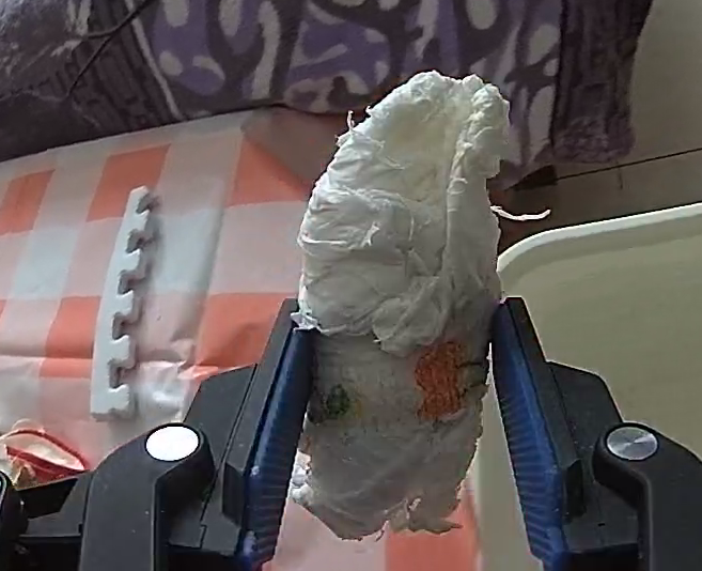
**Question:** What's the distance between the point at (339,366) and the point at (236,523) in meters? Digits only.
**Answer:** 0.045

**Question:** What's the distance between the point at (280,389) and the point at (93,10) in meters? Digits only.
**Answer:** 0.410

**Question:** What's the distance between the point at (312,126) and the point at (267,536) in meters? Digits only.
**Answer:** 0.384

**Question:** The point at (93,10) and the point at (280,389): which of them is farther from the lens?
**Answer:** point at (93,10)

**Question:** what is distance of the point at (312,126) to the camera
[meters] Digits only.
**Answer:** 0.437

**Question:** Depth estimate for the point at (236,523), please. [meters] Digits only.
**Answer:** 0.074

